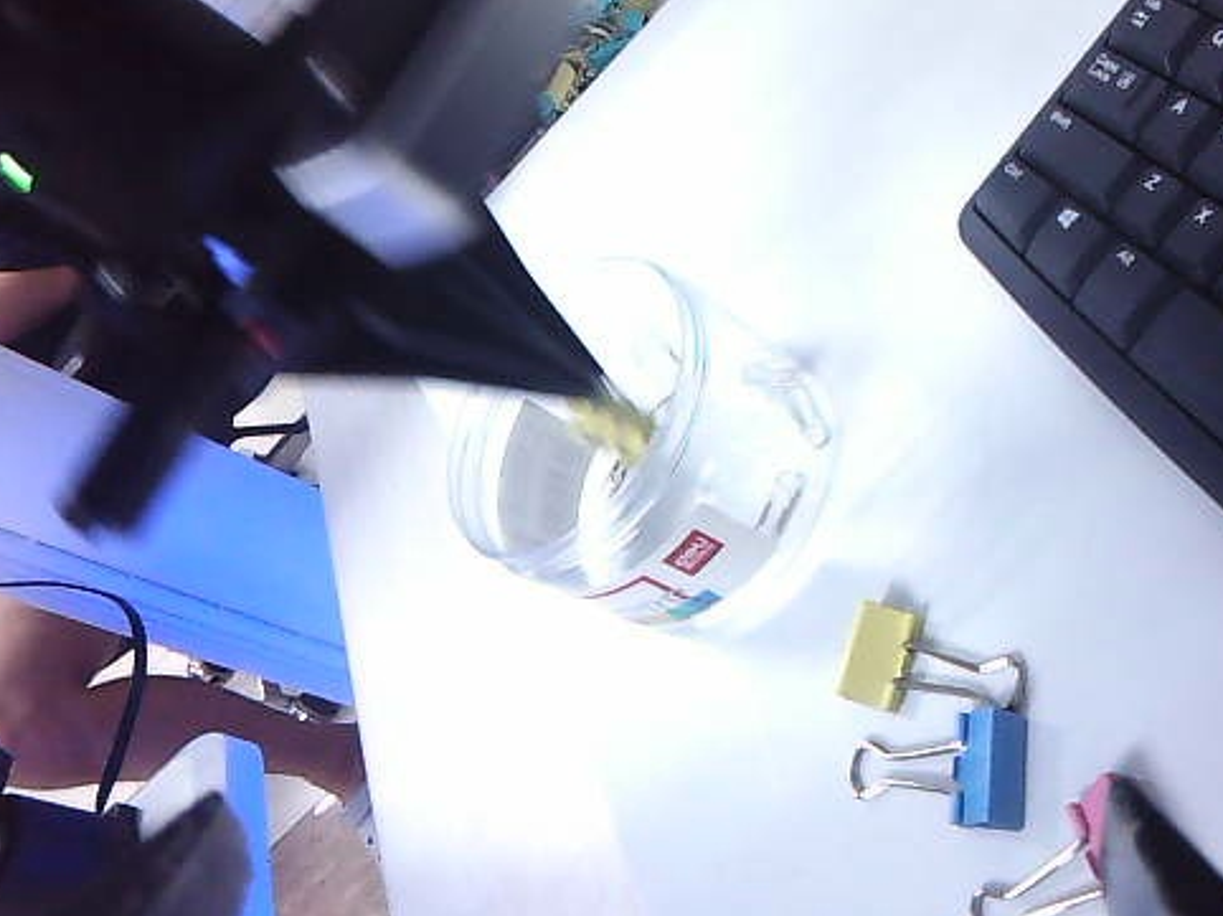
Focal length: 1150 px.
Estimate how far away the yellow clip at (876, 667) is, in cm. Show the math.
Real size ≈ 2.6 cm
Edge pixels: (867, 705), (892, 607)
Size in the image = √((892 − 867)² + (705 − 607)²) = 101 px
Distance = focal length × real size ÷ size in the image = 1150 × 2.6 ÷ 101 = 29.6 cm
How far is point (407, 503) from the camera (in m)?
0.588
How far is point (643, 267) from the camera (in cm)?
34.0
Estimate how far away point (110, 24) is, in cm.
23.3
